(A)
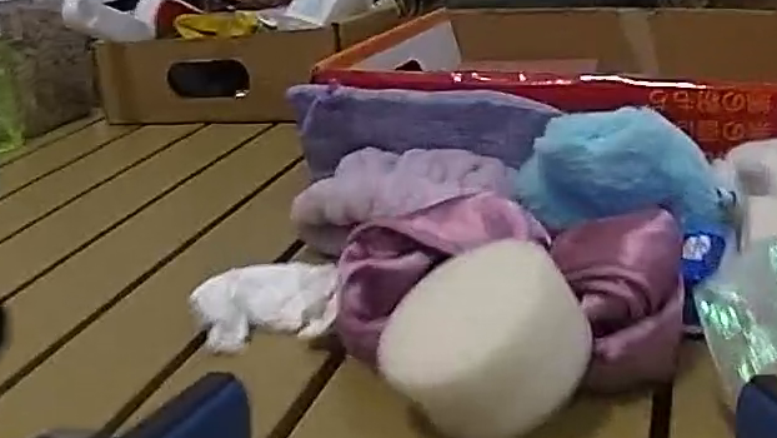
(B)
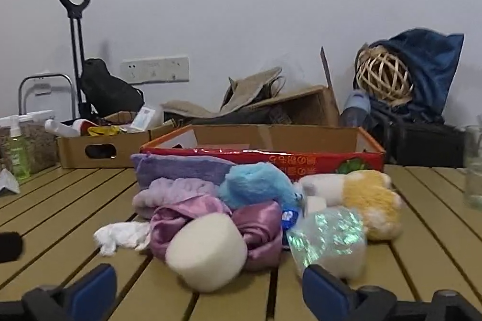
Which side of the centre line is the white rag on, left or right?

left

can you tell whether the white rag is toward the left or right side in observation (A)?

left

